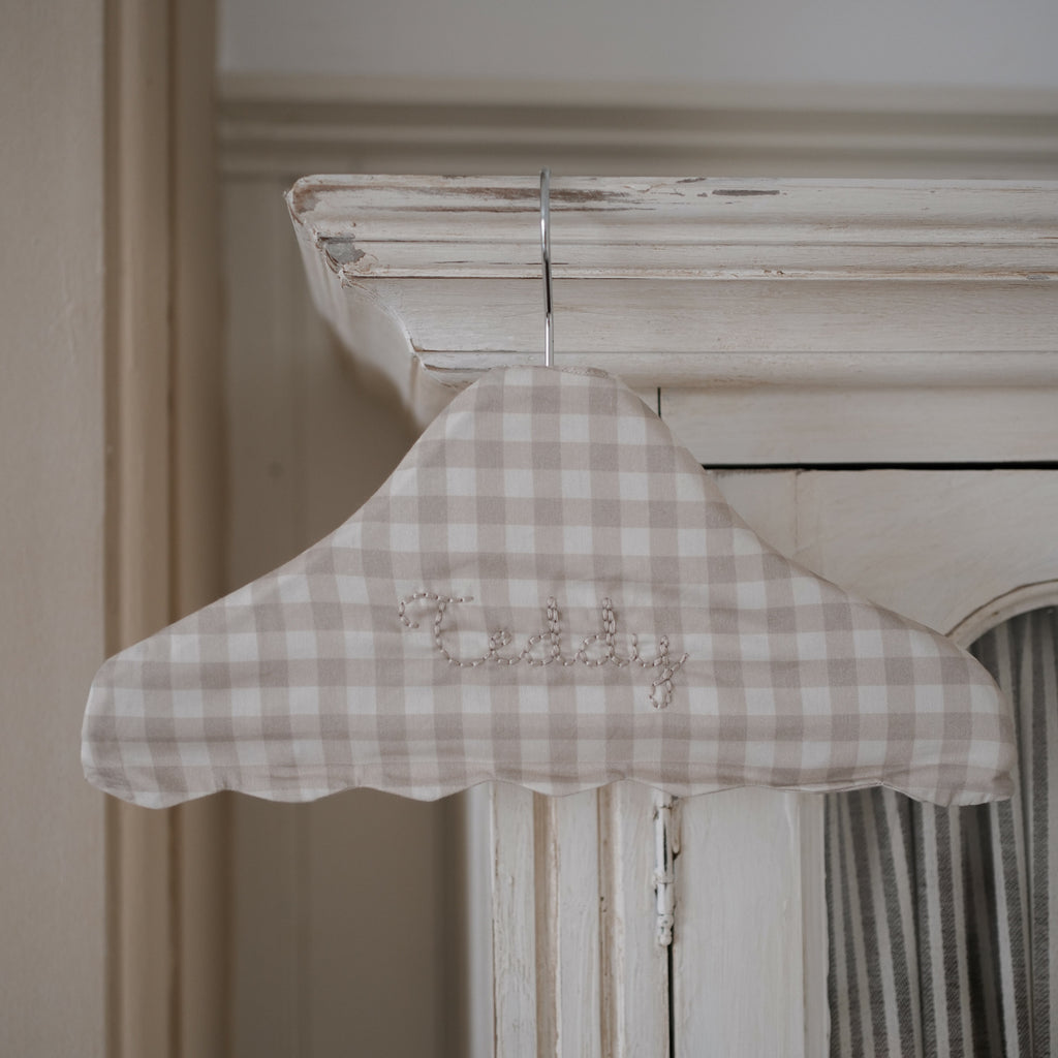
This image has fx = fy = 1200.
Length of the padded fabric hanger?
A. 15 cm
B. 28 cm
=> B. 28 cm
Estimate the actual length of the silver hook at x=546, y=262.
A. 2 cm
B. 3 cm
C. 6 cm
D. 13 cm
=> C. 6 cm
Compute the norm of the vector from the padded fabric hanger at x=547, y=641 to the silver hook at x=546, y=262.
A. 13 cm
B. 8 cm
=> A. 13 cm
